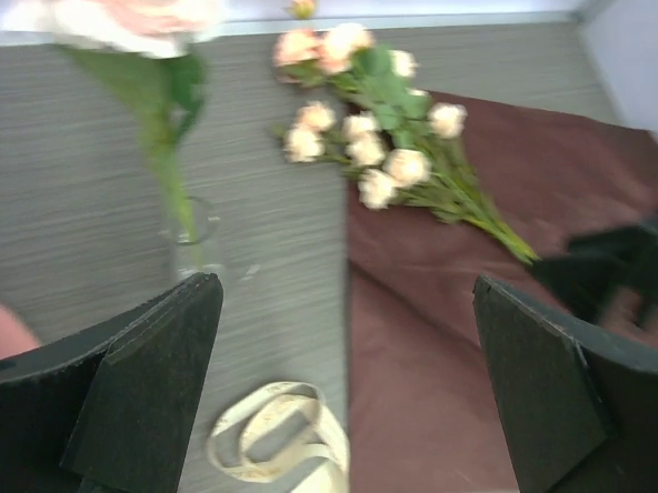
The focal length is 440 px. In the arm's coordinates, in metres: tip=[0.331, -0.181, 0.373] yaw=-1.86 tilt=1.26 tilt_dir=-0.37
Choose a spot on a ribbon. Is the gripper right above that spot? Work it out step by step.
Ribbon: pixel (268, 406)
Spot straight below the gripper: (266, 360)
Error right in the picture ~ 0.004 m
Error up in the picture ~ -0.046 m
Picture right, in the arm's axes = (cos(yaw), sin(yaw)) = (cos(-1.86), sin(-1.86)) = (-0.285, -0.958)
Picture up, in the arm's axes = (-sin(yaw), cos(yaw)) = (0.958, -0.285)
Move = error right * picture right + error up * picture up = 0.004 * (-0.285, -0.958) + (-0.046) * (0.958, -0.285) = (-0.045, 0.009) m
New position = tip + move = (0.331, -0.181) + (-0.045, 0.009) = (0.286, -0.172) m
Length of the move = sqrt((-0.045)**2 + 0.009**2) = 0.046 m
Lined up (within 0.02 m)? 0.046 >= 0.02, so no
